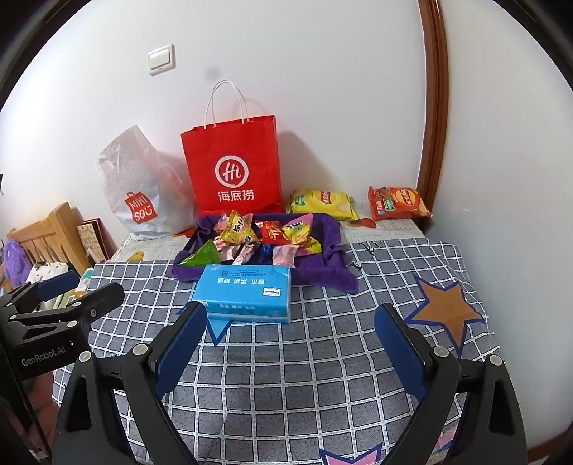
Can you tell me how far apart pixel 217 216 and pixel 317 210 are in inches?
10.48

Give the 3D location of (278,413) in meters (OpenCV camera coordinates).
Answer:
(-0.016, 0.223, 0.228)

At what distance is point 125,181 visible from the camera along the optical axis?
0.43m

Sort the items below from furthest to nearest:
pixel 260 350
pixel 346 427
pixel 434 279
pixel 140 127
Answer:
pixel 140 127, pixel 434 279, pixel 260 350, pixel 346 427

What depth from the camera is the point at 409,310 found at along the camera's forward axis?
0.34 metres

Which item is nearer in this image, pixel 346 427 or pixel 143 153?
pixel 346 427

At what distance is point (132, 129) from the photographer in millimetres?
385

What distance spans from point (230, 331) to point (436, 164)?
712 mm

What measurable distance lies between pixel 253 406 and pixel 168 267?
0.36 meters

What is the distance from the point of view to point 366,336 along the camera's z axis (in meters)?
0.32

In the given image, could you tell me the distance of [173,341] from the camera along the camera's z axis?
75 millimetres

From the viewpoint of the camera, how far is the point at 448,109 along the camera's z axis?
43.2 centimetres

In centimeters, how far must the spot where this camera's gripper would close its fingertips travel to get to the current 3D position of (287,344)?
22.1

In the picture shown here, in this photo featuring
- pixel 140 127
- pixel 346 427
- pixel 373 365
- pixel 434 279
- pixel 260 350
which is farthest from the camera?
pixel 140 127

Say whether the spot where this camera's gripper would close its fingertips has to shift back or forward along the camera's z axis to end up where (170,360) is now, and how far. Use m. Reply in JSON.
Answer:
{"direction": "back", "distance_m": 0.061}

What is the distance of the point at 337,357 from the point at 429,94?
0.72 m

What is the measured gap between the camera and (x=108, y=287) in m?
0.12

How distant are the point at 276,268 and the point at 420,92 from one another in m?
0.64

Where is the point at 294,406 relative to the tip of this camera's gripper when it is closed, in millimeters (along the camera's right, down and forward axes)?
(4, 178, 105)

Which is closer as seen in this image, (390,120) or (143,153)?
(143,153)

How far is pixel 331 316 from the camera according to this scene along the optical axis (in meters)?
0.35

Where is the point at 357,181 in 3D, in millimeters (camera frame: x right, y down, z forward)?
(205, -191, 642)

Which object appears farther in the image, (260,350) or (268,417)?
(260,350)

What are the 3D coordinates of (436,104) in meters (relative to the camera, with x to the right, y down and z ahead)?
(0.426, -0.409, 0.445)

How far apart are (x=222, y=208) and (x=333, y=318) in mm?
397

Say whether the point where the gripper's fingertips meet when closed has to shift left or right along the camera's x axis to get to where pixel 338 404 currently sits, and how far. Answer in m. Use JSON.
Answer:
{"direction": "right", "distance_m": 0.063}

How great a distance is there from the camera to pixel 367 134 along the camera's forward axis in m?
0.55
